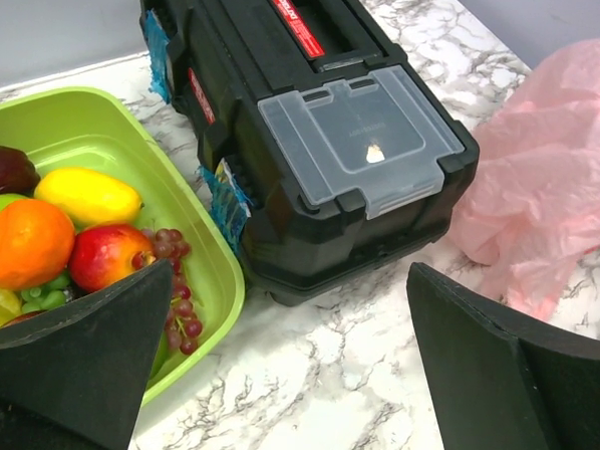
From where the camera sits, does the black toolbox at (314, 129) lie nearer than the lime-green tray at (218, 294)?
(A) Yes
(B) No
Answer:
(A) Yes
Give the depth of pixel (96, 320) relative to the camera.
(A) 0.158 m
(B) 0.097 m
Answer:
(B) 0.097 m
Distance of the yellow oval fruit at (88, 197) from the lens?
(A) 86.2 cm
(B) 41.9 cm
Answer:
(B) 41.9 cm
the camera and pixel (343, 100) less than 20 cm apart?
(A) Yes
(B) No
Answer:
(B) No
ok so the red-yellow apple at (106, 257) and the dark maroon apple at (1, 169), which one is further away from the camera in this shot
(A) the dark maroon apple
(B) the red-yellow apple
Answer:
(A) the dark maroon apple
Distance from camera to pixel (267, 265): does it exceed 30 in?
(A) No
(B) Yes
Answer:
(A) No
